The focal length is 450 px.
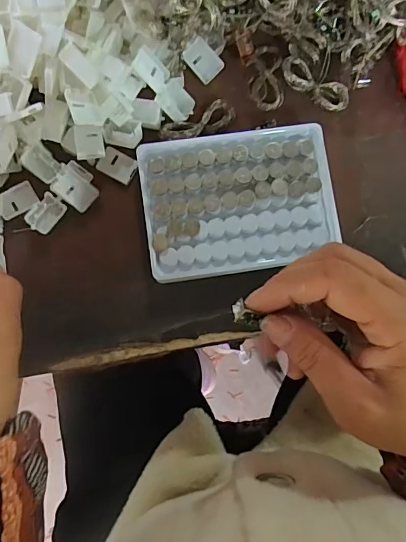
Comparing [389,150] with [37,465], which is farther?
[389,150]

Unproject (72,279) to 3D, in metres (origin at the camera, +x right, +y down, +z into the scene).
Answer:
(-0.092, 0.006, 0.316)

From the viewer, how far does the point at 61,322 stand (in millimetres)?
310

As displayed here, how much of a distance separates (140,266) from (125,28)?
0.546 ft

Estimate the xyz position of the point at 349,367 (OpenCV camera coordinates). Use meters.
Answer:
(0.070, 0.046, 0.214)

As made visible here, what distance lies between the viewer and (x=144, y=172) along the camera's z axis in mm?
307

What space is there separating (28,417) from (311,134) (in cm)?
26.0

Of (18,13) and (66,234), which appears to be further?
(66,234)

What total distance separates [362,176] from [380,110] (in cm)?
5.4

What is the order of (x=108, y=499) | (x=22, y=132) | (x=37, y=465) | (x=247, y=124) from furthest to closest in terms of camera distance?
1. (x=108, y=499)
2. (x=247, y=124)
3. (x=22, y=132)
4. (x=37, y=465)

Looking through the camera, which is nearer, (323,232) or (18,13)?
(18,13)

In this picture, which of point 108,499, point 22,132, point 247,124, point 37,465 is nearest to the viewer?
point 37,465

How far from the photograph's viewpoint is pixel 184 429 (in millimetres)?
407

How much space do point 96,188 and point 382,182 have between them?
0.695 ft

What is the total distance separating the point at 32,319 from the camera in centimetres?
30.9

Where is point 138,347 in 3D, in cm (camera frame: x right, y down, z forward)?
(-4.6, 5.4, 31.6)

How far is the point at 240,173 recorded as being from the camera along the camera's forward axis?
308 mm

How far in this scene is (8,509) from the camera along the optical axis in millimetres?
220

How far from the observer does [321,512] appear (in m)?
0.23

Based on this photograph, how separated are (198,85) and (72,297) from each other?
7.14 inches

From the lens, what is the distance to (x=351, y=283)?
19.9 cm

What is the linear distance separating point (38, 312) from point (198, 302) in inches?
4.36

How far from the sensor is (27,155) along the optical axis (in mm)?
309
